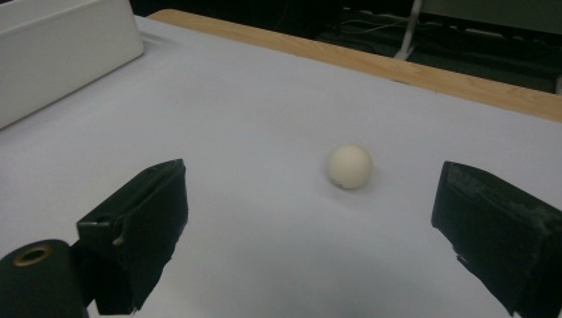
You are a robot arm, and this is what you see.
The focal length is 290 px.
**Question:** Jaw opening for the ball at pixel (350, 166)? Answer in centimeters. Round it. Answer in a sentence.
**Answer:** For the ball at pixel (350, 166), the width is 4 centimeters.

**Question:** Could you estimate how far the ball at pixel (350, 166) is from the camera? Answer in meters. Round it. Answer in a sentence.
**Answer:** The depth of the ball at pixel (350, 166) is 0.24 meters.

